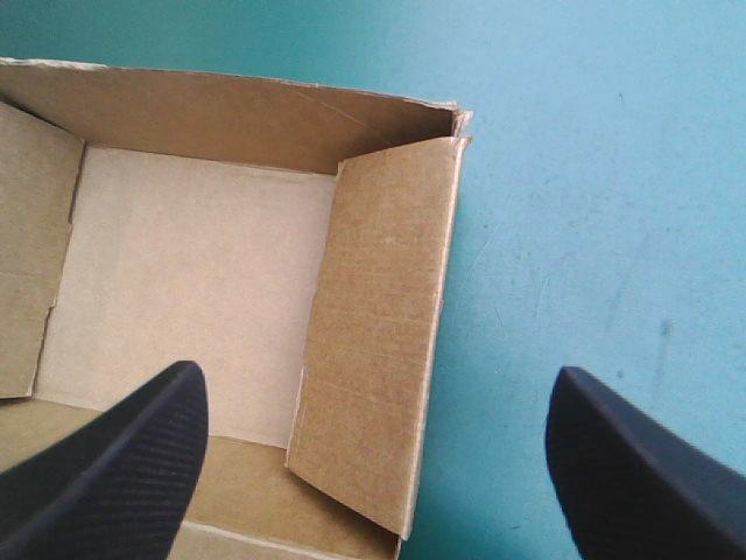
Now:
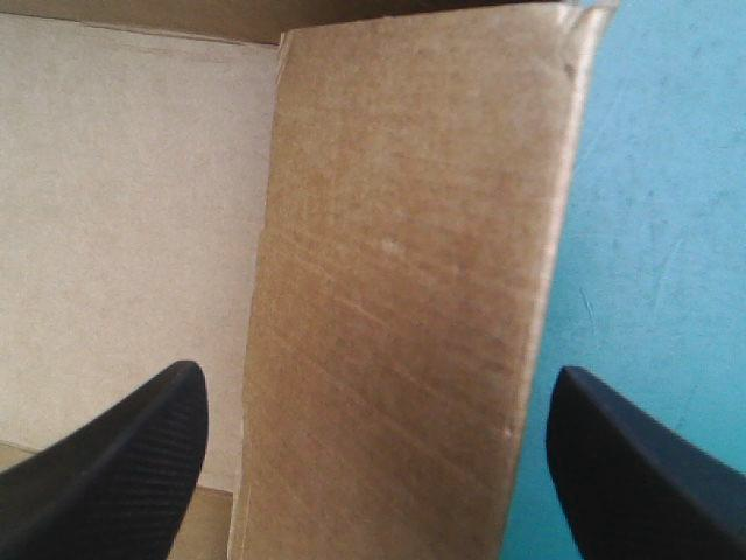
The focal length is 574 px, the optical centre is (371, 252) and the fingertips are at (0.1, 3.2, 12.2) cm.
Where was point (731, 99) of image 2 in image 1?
[566, 204]
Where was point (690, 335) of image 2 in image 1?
[558, 334]
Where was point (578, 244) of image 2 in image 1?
[493, 281]
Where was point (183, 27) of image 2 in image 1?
[278, 164]
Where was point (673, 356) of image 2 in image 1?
[549, 347]
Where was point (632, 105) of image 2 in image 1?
[516, 207]
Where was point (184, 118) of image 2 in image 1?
[273, 212]
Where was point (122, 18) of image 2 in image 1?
[247, 159]
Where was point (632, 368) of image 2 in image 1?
[527, 353]
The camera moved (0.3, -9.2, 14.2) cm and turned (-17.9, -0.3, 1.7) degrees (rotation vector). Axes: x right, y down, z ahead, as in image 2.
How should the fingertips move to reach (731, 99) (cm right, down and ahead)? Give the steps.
In image 1: (566, 204)
Lens distortion: small
With the camera's turn undone = (566, 204) rotated by (17.9, 0.3, -1.7) degrees = (581, 5)
Shift in x = 581 − 731 = -150 px
Pixels from centre = 581 − 371 = 210 px
Depth = (focal length × move right − pixels from centre × move ahead) ÷ shift = (574 × 0.3 − 210 × 14.2) ÷ (-150) = (172.2 − 2982) ÷ (-150) = -2809.8 ÷ (-150) = 18.7 cm
Right of the camera ≈ 11.6 cm
Down from the camera ≈ -4.9 cm
From the fingertips = (right, down, depth) − fingertips = (11.6, -4.9, 18.7) − (0.1, 3.2, 12.2) = (11.5, -8.1, 6.5) cm
Between the fingers? no
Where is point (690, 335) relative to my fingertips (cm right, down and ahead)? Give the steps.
In image 1: (558, 334)
Lens distortion: small
With the camera's turn undone = (558, 334) rotated by (17.9, 0.3, -1.7) degrees = (562, 147)
Shift in y = 147 − 335 = -188 px
Pixels from centre = 147 − 252 = -105 px
Depth = (focal length × move down − pixels from centre × move ahead) ÷ shift = (574 × (-9.2) − (-105) × 14.2) ÷ (-188) = (-5280.8 − (-1491)) ÷ (-188) = -3789.8 ÷ (-188) = 20.2 cm
Right of the camera = (x − centre x) × depth ÷ focal length = (690 − 371) × 20.2 ÷ 574 = 11.2 cm
Down from the camera = (y − centre y) × depth ÷ focal length = (335 − 252) × 20.2 ÷ 574 = 2.9 cm
From the fingertips = (right, down, depth) − fingertips = (11.2, 2.9, 20.2) − (0.1, 3.2, 12.2) = (11.1, -0.3, 8.0) cm
Between the fingers? no
